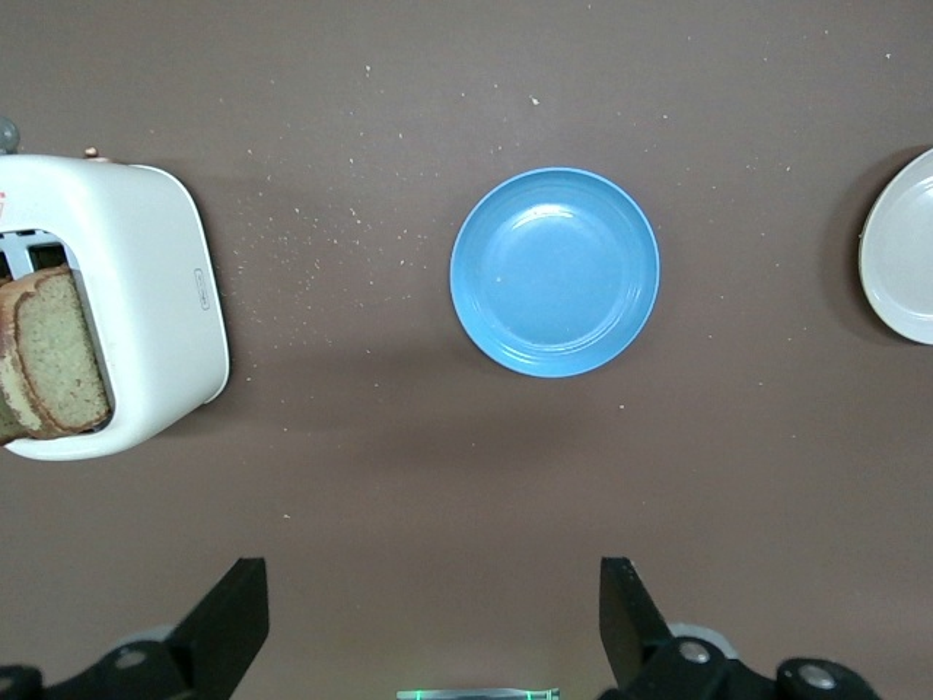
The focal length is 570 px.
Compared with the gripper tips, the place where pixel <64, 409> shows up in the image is higher.
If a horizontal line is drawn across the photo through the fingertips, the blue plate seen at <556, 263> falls above it.
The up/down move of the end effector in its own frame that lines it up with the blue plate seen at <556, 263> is 11.8 cm up.
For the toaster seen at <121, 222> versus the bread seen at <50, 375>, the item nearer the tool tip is the bread.
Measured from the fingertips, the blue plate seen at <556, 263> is 42.3 cm away.
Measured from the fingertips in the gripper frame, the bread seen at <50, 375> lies 26.1 cm left, 3.2 cm up and 19.8 cm forward.
